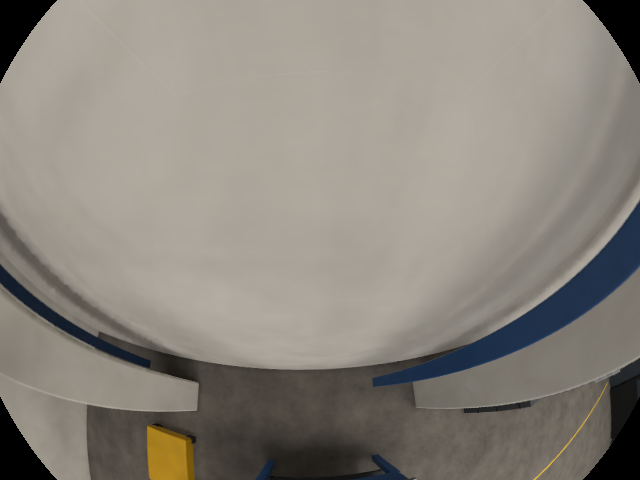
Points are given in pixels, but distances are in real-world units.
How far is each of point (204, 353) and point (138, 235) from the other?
1.438m

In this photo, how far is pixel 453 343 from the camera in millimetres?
1574

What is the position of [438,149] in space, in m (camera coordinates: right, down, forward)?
(0.137, -0.105, 0.207)

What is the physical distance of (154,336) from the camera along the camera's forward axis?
3.372 feet

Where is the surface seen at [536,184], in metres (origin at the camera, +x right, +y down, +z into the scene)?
(0.383, -0.098, 0.232)

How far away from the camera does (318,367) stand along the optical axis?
1750 millimetres

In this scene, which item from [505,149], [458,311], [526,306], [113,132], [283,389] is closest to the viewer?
[113,132]

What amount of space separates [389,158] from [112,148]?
35.0 cm

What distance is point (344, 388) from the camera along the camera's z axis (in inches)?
70.10

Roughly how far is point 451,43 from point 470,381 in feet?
5.611

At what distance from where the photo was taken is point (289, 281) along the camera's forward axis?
0.421 m

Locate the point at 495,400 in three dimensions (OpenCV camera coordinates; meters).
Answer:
(1.050, 0.960, 0.710)

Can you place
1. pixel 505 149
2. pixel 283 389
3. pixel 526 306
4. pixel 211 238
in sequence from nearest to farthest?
pixel 505 149
pixel 211 238
pixel 526 306
pixel 283 389

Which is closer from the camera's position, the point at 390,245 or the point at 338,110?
the point at 338,110

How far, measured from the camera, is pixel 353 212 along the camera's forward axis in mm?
283

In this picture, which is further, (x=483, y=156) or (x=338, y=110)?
(x=483, y=156)

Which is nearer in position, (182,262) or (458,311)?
(182,262)

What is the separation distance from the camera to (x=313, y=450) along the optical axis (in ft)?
4.383

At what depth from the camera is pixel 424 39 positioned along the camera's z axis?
11.5cm

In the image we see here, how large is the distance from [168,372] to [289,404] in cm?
140.8

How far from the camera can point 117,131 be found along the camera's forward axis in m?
0.151

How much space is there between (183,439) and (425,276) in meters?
2.438

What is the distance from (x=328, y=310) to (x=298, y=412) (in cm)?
182.5
